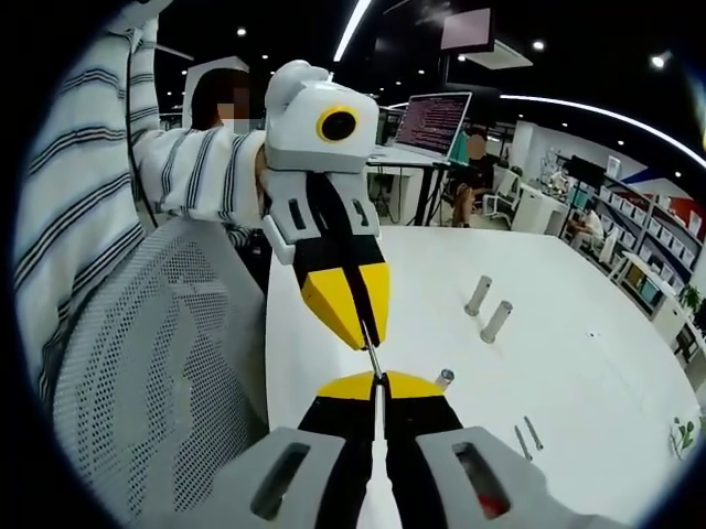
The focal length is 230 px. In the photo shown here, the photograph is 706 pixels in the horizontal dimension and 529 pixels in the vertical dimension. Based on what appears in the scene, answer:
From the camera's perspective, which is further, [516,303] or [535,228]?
[535,228]

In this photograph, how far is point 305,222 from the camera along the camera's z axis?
0.439 ft

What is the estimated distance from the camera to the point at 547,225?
280.3cm

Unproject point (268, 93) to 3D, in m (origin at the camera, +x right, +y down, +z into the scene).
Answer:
(-0.069, -0.123, 0.117)

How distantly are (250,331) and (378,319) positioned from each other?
0.728 feet

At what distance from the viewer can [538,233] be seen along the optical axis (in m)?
2.813

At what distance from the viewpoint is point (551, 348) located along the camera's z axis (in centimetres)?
28.4

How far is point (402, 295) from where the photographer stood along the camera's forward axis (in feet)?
1.192

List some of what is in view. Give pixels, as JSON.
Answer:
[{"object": "mesh chair", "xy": [166, 364]}]

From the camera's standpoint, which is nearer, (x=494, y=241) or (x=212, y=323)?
(x=212, y=323)

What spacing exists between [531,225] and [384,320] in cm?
360.1

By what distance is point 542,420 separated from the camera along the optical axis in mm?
182

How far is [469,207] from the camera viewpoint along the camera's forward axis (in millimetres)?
2037

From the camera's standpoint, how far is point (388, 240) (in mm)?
522

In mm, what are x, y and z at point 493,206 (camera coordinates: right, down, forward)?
(1398, -704, 2269)

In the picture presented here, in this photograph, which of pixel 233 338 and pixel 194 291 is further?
pixel 233 338

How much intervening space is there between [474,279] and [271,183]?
1.343ft

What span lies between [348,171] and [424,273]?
297 mm
